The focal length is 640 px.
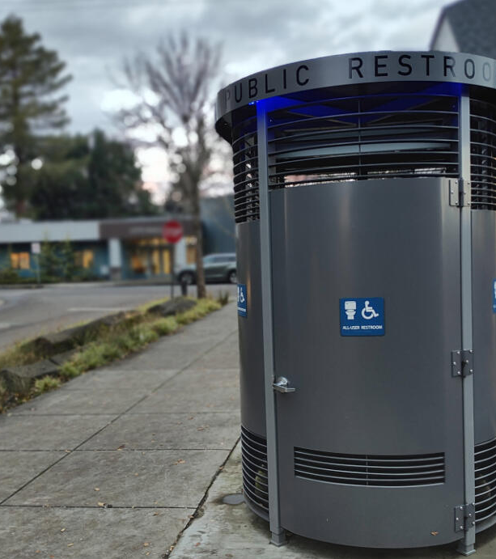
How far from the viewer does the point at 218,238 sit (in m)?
44.5

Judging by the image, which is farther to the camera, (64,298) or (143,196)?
(143,196)

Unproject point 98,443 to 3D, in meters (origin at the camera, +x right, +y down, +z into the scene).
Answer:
(-1.41, 1.55, 5.99)

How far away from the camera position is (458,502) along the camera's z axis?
11.8ft

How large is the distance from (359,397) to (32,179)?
190 feet

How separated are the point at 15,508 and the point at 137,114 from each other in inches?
761

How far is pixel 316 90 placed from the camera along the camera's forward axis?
3528 mm

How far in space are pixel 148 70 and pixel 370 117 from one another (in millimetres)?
20463

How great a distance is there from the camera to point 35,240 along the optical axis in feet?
152

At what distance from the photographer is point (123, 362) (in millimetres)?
10303

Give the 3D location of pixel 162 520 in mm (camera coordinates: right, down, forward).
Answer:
(-572, 1607, 4229)

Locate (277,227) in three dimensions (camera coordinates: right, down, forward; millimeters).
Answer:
(170, -303, 3725)

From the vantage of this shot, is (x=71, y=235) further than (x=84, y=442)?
Yes

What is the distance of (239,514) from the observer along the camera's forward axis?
4245 mm

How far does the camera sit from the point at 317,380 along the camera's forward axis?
143 inches

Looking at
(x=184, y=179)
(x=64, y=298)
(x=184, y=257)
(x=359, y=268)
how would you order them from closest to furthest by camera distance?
(x=359, y=268) → (x=184, y=179) → (x=64, y=298) → (x=184, y=257)

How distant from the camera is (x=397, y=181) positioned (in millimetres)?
3488

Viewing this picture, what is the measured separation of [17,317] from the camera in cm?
2039

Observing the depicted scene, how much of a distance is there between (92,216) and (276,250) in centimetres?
6072

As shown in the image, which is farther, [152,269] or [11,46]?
[11,46]

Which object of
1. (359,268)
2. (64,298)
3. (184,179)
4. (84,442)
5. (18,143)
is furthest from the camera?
(18,143)

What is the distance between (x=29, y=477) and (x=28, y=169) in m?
55.6

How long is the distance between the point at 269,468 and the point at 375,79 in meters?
2.32
